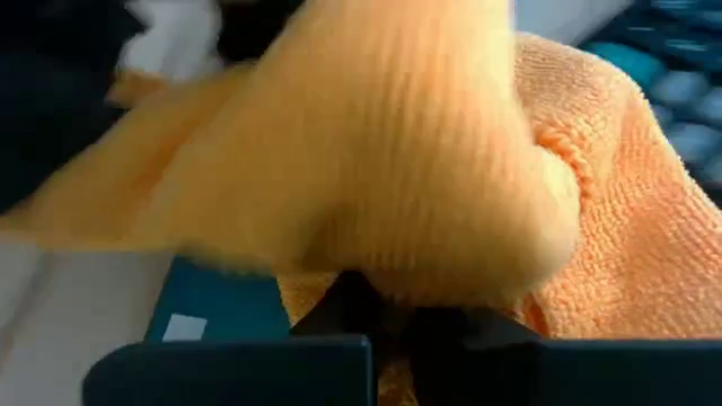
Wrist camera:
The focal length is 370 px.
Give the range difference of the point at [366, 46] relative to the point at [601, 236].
-2.8 cm
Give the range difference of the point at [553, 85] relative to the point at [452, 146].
2.3 cm
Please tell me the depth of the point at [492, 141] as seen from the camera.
7.2 cm
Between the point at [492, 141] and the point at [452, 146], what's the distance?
0.9 cm
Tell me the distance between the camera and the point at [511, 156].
7.4 cm
